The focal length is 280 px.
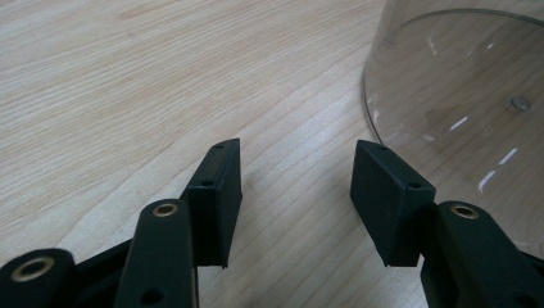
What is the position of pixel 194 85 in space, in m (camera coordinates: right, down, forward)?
(-0.038, -0.033, 0.135)

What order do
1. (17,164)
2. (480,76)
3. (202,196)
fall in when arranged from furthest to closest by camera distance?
(480,76), (17,164), (202,196)

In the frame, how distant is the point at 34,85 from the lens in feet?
0.439

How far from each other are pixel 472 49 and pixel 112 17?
0.656ft

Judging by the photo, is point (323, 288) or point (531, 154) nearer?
point (323, 288)

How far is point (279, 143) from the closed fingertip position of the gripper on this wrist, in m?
0.015

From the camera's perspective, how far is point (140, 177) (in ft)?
0.367

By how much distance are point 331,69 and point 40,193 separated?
138mm

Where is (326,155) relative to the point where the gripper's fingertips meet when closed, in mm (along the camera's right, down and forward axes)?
(13, -7, 4)

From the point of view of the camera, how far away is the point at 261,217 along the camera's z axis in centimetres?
10.5

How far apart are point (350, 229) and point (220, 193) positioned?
57mm

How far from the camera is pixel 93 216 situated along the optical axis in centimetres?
10.4

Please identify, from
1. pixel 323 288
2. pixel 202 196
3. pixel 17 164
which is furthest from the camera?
pixel 17 164

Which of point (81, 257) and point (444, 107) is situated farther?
point (444, 107)

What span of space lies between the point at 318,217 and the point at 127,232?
2.79 inches

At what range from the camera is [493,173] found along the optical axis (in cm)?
11.3

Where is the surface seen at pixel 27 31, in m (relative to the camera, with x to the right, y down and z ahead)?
(-0.134, -0.067, 0.152)

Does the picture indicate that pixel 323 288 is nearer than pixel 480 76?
Yes

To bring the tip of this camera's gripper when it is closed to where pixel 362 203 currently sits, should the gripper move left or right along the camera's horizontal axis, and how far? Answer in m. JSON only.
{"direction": "right", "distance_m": 0.021}

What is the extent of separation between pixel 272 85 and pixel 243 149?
38 mm

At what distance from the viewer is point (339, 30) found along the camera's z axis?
154 millimetres

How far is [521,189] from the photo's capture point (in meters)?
0.110

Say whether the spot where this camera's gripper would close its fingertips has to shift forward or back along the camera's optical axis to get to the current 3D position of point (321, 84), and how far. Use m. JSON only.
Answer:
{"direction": "forward", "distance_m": 0.022}

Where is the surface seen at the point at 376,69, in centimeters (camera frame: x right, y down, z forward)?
(5.3, -4.3, 14.0)

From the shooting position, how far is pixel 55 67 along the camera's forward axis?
0.139 metres

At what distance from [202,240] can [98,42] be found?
0.134 meters

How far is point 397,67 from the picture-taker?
0.463ft
